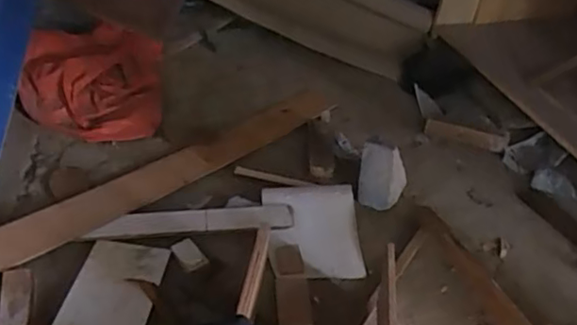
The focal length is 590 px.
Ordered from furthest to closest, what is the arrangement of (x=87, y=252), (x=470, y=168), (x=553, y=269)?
(x=470, y=168) > (x=553, y=269) > (x=87, y=252)

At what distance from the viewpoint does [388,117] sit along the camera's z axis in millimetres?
1457

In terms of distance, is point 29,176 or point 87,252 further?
point 29,176

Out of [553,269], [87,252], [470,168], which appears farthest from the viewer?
[470,168]

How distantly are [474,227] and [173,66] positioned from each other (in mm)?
793

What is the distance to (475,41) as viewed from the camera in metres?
1.743

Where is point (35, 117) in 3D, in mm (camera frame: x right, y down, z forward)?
(-542, -96, 1264)

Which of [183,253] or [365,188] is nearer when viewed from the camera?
[183,253]

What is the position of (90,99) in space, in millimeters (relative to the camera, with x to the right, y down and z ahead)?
(-432, -137, 1289)

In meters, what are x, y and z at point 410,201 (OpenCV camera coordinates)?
(0.256, 0.082, 1.242)

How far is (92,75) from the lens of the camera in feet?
4.325

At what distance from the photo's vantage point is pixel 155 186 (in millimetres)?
1157

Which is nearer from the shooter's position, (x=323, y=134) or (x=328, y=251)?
(x=328, y=251)

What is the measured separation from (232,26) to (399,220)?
2.586ft

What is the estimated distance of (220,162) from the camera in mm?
1256

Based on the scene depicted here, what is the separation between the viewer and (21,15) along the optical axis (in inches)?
49.69

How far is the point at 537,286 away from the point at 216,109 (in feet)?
2.580

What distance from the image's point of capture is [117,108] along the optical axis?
4.288ft

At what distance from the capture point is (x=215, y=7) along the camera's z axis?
163.1 centimetres

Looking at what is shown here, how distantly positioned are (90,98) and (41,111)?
0.336ft

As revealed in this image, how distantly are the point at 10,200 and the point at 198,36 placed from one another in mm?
665

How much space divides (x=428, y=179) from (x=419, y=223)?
0.578 feet

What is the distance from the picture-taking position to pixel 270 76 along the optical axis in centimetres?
153.8
